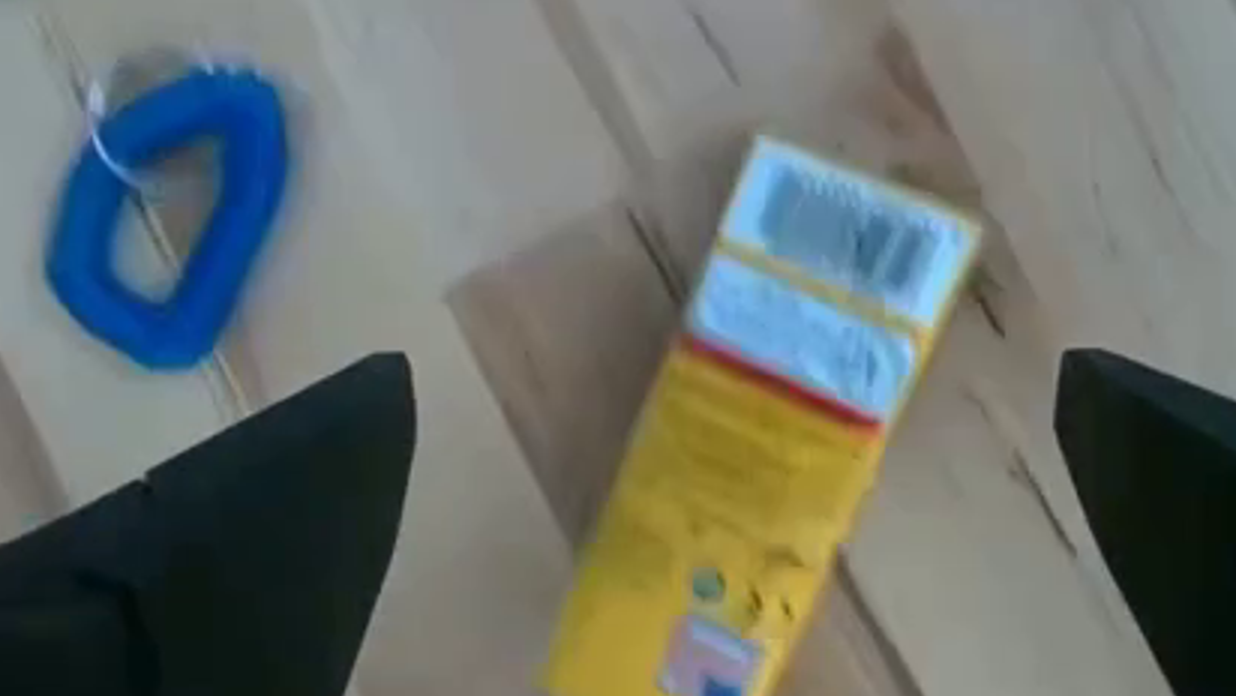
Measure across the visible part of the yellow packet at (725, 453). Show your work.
Actual span: about 3.5 cm
Edges: (639, 418), (858, 508)
Apparent span = sqrt((858 - 639)^2 + (508 - 418)^2) = 237 px
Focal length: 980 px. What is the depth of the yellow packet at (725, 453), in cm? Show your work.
Depth = focal length * actual span / apparent span = 980 * 3.5 / 237 = 14.5 cm
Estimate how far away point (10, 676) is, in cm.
4.8
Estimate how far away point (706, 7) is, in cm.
15.7
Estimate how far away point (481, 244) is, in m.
0.168
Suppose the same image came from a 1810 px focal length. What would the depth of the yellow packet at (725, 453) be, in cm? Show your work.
Depth = focal length * actual span / apparent span = 1810 * 3.5 / 237 = 26.7 cm
